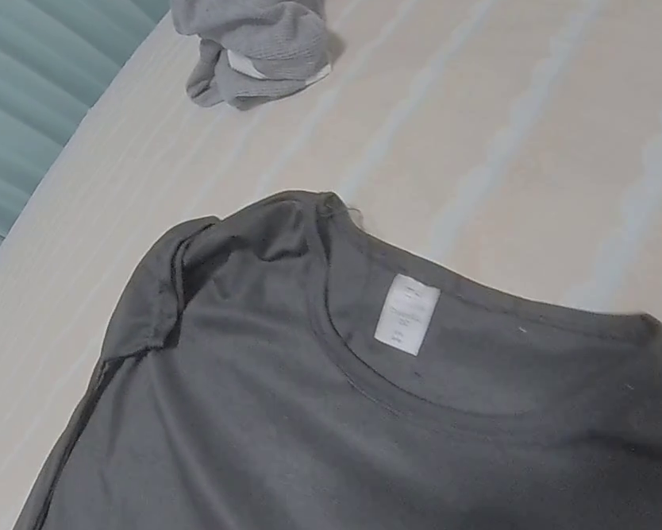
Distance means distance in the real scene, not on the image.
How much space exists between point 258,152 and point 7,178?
1373 mm

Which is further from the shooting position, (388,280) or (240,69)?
(240,69)

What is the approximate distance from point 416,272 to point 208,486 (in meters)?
0.154

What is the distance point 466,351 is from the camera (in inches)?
7.01

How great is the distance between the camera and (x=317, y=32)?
33.4 centimetres

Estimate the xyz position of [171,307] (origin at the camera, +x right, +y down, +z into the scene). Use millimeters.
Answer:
(-113, 29, 280)

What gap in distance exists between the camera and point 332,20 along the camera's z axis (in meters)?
0.407

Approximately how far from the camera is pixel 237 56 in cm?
38.5

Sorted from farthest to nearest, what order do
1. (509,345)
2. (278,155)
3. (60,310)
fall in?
(60,310)
(278,155)
(509,345)

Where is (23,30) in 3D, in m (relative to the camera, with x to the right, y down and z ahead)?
(-0.910, -0.834, 1.033)

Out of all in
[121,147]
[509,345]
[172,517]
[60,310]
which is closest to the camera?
[509,345]

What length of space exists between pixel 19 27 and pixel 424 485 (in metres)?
1.592

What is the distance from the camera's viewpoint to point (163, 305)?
11.03 inches

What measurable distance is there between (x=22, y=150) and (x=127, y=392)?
1382 millimetres

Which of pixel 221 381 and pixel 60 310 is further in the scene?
pixel 60 310

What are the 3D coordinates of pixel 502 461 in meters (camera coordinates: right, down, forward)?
(0.068, 0.068, 0.146)

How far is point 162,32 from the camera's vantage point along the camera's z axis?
899 millimetres

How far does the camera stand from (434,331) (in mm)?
189

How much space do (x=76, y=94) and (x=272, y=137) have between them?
128.9 cm

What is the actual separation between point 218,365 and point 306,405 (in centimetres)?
7.3

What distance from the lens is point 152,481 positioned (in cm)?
21.9

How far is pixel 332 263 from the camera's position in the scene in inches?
9.44

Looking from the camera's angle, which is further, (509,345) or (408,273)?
(408,273)
